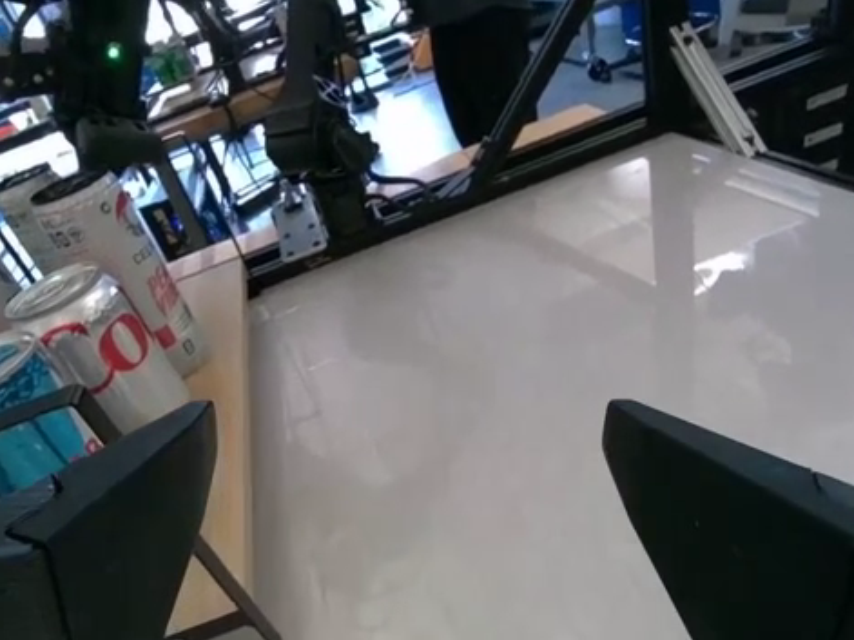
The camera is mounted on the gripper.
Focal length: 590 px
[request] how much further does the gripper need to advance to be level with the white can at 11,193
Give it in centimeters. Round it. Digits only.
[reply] 30
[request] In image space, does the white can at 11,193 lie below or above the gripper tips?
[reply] above
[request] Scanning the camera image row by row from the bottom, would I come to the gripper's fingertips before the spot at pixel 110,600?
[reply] no
